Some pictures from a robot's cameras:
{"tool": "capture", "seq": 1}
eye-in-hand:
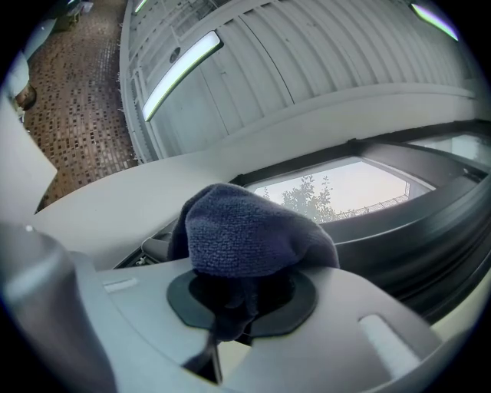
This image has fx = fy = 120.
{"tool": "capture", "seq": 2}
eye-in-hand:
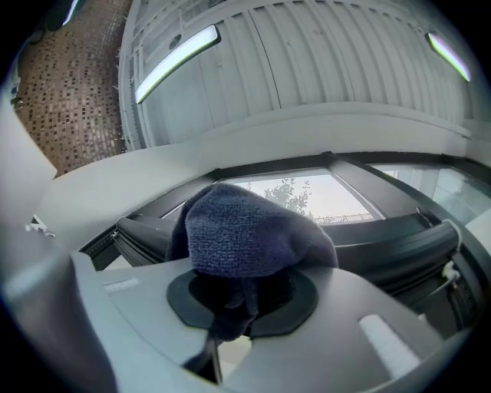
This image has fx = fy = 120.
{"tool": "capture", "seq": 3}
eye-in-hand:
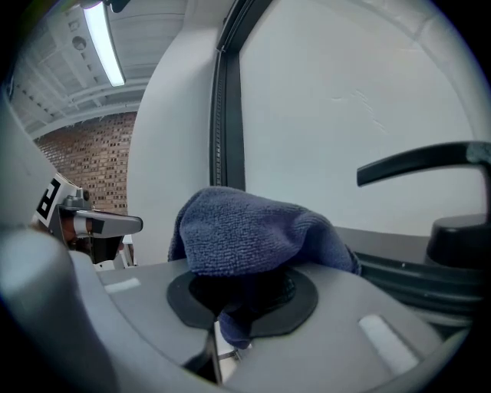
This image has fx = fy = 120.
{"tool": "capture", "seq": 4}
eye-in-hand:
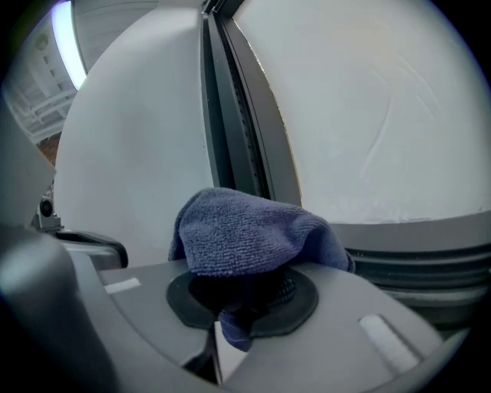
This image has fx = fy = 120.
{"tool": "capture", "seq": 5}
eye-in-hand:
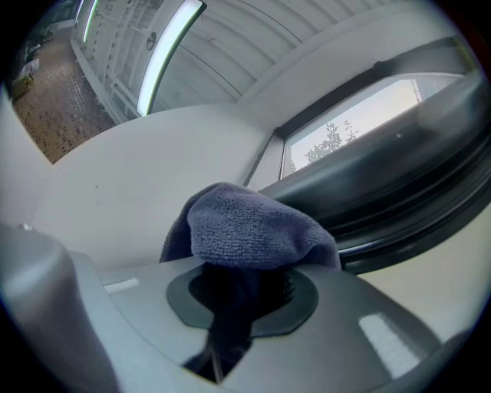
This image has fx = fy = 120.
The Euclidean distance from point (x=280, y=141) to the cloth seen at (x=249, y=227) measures 69.8 centimetres.
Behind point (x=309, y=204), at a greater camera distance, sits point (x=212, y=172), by 16.0 centimetres.
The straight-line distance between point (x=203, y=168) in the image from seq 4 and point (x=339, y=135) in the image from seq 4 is 19.9 centimetres.
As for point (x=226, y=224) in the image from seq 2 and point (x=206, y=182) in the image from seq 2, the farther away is point (x=206, y=182) in the image from seq 2.
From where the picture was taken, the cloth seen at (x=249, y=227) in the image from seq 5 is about 6.2 centimetres away.
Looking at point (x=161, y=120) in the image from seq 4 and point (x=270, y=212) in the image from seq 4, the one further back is point (x=161, y=120) in the image from seq 4.
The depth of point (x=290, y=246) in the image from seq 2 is 7.1 centimetres.
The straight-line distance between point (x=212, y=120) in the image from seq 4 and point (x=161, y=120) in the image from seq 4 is 10.2 centimetres.
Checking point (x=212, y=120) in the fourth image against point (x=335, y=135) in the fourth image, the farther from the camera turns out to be point (x=212, y=120) in the fourth image.
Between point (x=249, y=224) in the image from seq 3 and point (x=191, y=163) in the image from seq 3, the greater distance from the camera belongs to point (x=191, y=163) in the image from seq 3.
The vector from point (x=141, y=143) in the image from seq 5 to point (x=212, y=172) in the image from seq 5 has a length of 15.8 centimetres.
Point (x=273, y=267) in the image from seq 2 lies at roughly 6.2 centimetres from the camera.
